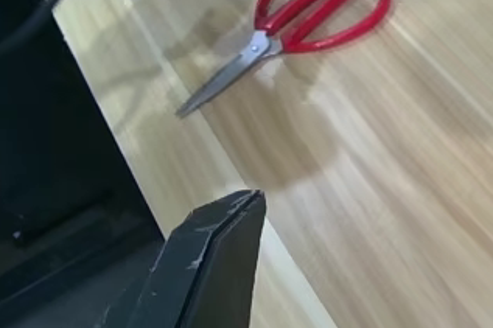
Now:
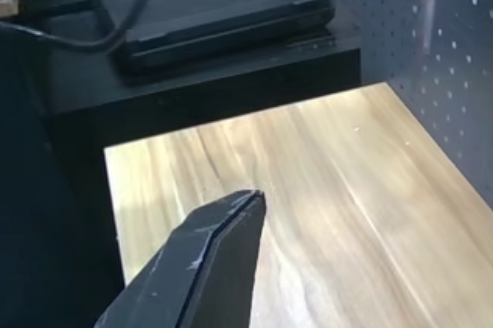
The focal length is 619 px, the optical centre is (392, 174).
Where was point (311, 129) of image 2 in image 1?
out of view
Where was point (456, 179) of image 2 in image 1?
out of view
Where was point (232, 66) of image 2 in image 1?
out of view
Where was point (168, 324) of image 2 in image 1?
on the gripper
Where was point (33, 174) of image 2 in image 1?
out of view
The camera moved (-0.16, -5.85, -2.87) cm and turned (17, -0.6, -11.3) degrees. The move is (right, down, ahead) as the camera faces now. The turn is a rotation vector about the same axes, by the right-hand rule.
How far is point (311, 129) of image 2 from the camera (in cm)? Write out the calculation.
Same point in image 1: out of view, so can't triangulate
Estimated depth ≈ 60.0 cm
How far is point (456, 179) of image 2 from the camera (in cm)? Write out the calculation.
Same point in image 1: out of view, so can't triangulate
Estimated depth ≈ 54.6 cm
